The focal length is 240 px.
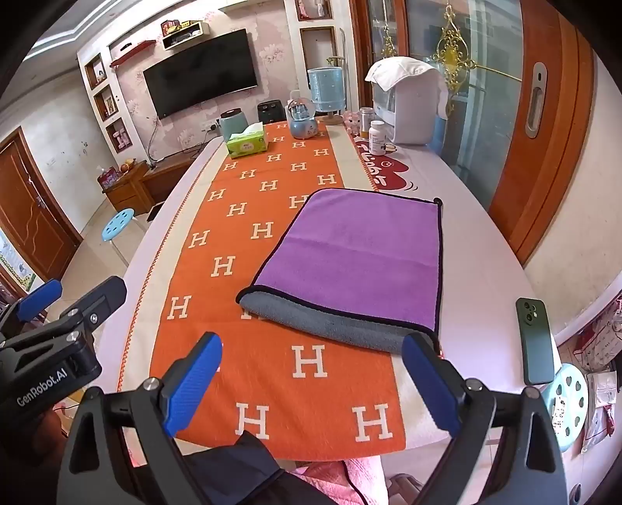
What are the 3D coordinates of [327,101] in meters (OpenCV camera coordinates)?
(0.061, -0.642, 0.758)

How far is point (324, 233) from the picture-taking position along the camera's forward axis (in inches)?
17.23

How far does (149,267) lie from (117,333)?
17.2cm

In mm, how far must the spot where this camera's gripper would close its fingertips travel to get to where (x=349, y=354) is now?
192

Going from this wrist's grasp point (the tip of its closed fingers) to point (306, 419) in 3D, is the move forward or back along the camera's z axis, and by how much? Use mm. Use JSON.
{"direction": "forward", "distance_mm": 119}

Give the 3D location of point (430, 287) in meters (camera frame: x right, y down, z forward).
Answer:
(0.186, 0.032, 0.340)

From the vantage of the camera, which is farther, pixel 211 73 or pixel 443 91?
pixel 211 73

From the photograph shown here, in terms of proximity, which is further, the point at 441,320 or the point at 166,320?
the point at 166,320

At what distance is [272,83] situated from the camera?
1714mm

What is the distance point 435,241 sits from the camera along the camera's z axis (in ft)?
1.301

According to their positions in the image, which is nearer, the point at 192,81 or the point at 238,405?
the point at 238,405

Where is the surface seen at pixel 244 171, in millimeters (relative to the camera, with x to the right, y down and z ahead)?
(-203, -287, 659)

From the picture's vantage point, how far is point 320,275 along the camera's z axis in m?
0.379

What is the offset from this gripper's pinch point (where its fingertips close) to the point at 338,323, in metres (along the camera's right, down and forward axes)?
(0.035, 0.039, 0.185)

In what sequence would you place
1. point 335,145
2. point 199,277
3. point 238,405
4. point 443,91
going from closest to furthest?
point 238,405, point 199,277, point 443,91, point 335,145

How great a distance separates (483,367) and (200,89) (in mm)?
2625

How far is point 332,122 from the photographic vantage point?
0.837 metres

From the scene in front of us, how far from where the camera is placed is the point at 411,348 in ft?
0.335

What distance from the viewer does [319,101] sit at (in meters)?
0.765

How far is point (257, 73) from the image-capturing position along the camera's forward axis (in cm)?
161.5

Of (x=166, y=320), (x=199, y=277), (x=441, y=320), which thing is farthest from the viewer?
(x=199, y=277)

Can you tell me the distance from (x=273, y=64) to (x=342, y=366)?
2375 mm

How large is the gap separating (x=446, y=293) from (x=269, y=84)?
2.311 meters

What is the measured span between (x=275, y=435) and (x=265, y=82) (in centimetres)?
245.0

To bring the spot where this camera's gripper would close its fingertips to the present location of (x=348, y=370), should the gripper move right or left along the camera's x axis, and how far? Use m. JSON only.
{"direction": "right", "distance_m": 0.046}

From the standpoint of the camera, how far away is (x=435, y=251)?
382 mm

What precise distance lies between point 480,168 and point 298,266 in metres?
0.723
